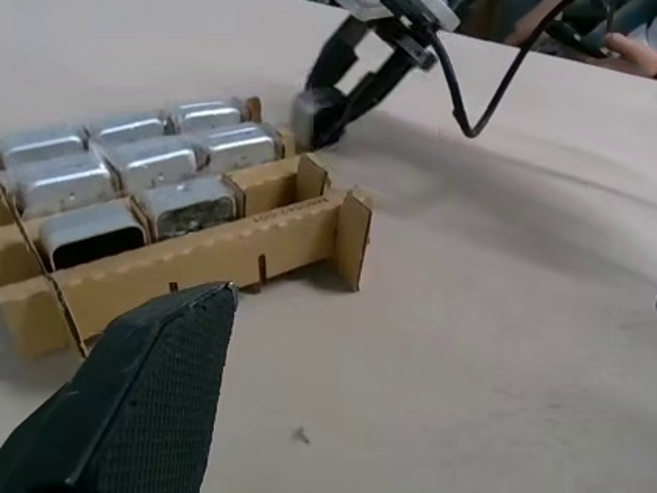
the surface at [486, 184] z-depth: 42 cm
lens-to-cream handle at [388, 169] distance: not in this picture
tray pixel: [202, 259]
